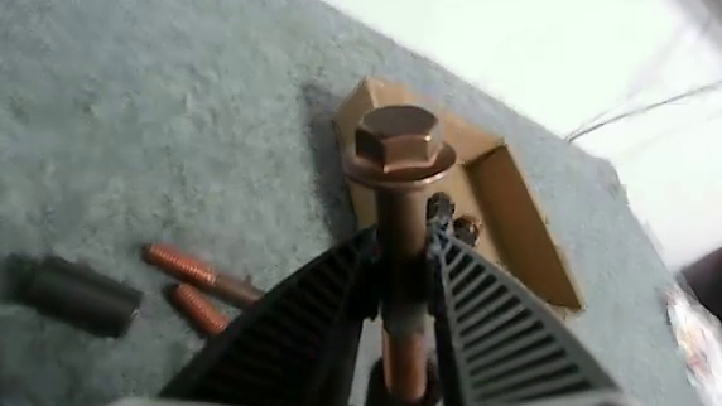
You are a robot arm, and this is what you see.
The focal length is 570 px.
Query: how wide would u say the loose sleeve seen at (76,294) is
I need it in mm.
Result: That'd be about 19 mm.
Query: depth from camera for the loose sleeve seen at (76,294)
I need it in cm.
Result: 18.9 cm or so.
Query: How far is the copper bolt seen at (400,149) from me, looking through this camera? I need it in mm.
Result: About 106 mm from the camera.
